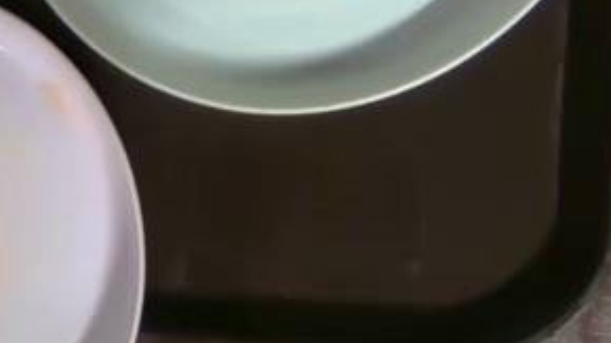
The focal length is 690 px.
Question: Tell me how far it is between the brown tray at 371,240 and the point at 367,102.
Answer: about 2 in

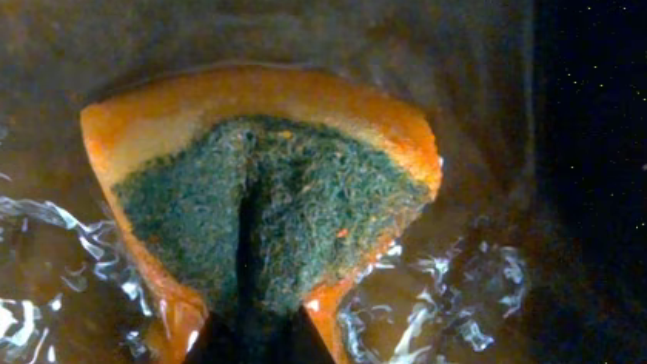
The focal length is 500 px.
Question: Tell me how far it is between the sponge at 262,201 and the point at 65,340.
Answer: about 2 in

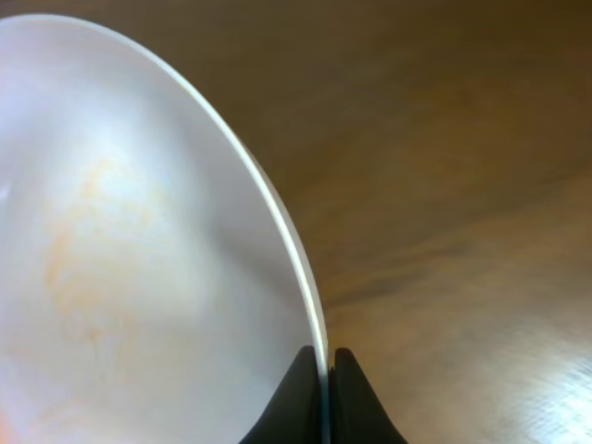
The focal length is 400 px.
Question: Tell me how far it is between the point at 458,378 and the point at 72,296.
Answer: about 8 in

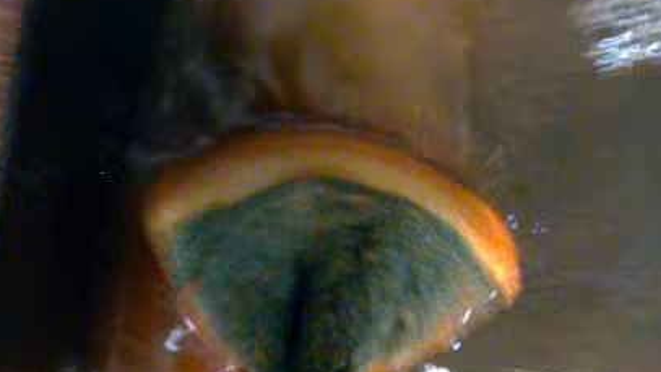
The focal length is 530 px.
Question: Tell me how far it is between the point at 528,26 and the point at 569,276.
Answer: about 2 in

